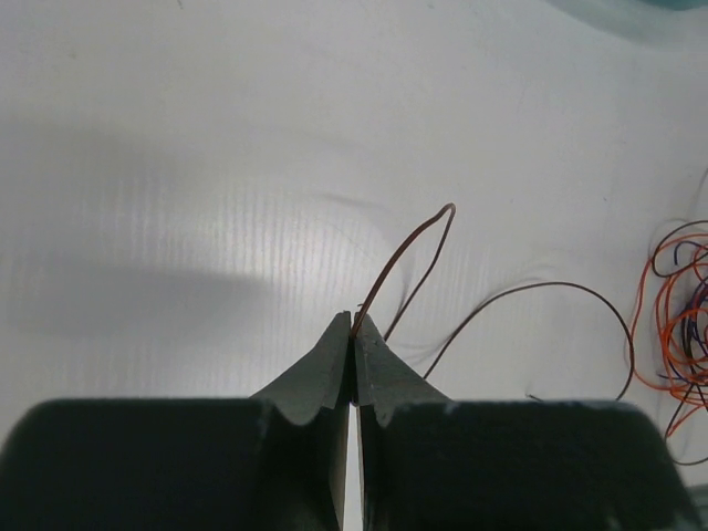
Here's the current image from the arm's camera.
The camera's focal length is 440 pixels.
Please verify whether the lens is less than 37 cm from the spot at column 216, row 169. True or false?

true

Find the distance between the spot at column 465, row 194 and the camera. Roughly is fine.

25 cm

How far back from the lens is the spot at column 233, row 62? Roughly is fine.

20 cm

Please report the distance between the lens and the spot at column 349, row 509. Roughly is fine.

10 cm

